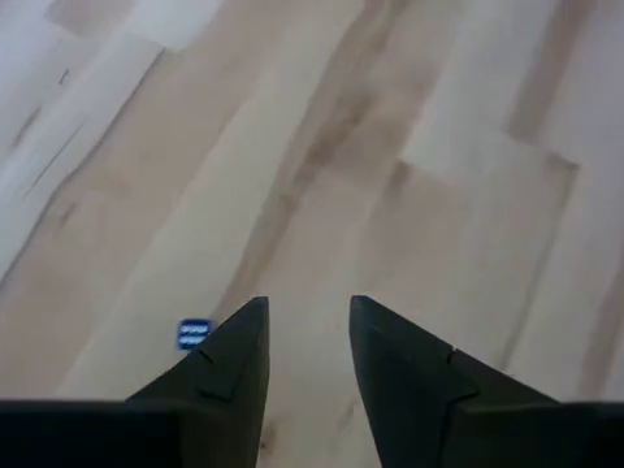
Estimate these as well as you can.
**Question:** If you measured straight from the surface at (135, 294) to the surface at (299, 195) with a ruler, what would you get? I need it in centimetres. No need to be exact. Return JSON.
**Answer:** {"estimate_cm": 9}

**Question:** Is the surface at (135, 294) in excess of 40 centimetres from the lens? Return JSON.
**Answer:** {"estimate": false}

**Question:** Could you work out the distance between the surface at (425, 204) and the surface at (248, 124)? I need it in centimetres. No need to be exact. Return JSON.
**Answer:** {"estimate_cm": 10}

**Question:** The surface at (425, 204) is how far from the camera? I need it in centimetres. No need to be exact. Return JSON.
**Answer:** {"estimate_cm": 22}

